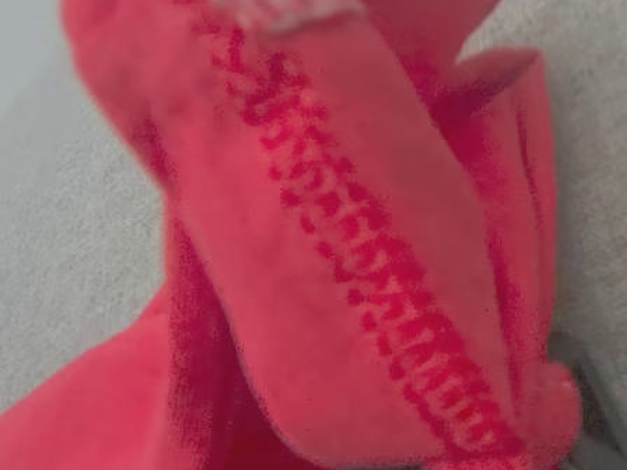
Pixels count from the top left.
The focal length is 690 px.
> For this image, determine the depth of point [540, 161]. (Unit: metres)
Somewhere near 0.091 metres.
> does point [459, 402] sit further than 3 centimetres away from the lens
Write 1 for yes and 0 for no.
1
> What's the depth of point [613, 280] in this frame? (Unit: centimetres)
The depth is 8.2 centimetres.
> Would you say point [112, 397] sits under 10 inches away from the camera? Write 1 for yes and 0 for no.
1
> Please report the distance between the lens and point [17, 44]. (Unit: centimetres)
Roughly 82.3 centimetres.
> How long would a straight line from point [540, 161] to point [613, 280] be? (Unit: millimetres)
About 20 millimetres.
